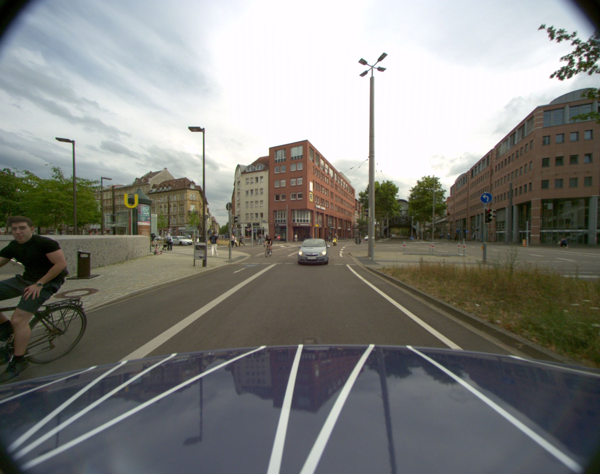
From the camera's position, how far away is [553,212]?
32.2 meters

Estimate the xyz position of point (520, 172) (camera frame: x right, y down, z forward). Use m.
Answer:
(36.23, -11.03, 34.72)

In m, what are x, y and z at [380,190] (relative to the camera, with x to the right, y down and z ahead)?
(19.45, -12.01, 51.59)

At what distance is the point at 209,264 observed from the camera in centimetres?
1258

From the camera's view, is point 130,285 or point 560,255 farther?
point 560,255

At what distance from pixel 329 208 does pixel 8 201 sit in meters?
53.8

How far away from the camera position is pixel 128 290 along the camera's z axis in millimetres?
6521

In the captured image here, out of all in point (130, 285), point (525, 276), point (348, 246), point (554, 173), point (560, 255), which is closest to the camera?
point (525, 276)

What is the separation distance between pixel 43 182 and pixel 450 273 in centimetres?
3172

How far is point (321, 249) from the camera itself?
12.0m

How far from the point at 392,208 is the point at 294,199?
25.1 m

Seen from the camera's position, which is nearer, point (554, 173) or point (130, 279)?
point (130, 279)

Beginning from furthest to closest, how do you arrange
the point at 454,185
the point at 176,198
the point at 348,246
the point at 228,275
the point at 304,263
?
the point at 454,185 → the point at 176,198 → the point at 348,246 → the point at 304,263 → the point at 228,275

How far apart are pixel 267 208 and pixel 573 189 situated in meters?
50.7

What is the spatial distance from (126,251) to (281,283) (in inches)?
401

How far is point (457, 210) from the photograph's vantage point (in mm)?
73597

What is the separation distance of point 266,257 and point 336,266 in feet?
24.4

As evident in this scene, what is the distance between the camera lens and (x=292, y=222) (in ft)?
157

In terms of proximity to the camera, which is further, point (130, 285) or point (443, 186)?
point (443, 186)

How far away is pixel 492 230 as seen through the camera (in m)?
45.5

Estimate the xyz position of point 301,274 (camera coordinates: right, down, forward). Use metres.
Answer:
(-0.01, 1.38, 8.29)

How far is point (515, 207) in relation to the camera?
3617 cm

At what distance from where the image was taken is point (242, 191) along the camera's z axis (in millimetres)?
53358
